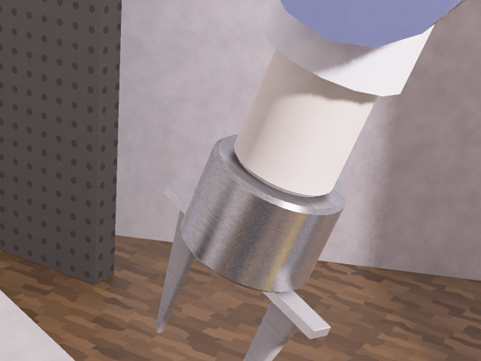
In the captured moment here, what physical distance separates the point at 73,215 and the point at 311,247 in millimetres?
2189

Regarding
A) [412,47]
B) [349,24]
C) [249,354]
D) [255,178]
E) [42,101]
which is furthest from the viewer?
[42,101]

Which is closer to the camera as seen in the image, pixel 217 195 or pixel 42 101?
pixel 217 195

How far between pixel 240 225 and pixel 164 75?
2329 millimetres

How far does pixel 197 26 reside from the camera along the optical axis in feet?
9.003

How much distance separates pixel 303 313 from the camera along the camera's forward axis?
1.701ft

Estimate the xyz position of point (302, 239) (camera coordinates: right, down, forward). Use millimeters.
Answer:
(30, 29, 509)

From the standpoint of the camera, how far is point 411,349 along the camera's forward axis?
2491 millimetres

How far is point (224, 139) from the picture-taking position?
1.752 feet

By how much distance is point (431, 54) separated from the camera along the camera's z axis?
2.679m

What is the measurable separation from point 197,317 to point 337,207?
81.95 inches

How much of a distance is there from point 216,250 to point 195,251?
0.013 meters

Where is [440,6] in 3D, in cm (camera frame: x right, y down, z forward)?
(8.2, -7.1, 42.4)

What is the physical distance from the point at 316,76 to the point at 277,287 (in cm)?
11.1

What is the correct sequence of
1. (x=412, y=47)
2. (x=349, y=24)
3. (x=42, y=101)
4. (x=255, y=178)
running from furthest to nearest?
(x=42, y=101) > (x=255, y=178) > (x=412, y=47) > (x=349, y=24)

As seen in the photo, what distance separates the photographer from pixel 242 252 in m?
0.509

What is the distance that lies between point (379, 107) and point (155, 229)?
0.728 m

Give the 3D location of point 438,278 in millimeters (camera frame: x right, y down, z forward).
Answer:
(545, 270, 2867)

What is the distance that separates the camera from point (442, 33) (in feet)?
8.715

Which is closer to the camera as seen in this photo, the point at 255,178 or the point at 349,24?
the point at 349,24

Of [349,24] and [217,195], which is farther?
[217,195]

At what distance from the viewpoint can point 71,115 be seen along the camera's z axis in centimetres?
256.7

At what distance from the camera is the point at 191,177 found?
289.5cm
